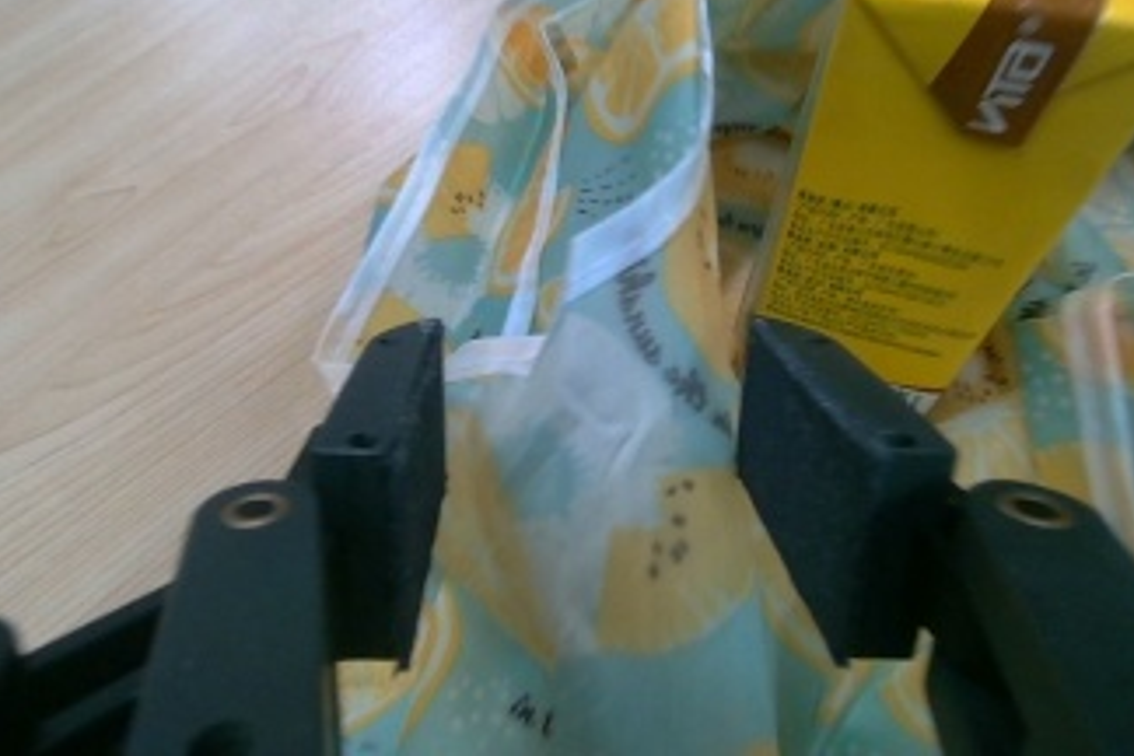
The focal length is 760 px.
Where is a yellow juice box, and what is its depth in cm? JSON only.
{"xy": [1027, 22], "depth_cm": 9.2}
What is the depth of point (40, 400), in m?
0.21
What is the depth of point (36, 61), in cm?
29.4
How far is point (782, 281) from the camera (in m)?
0.15
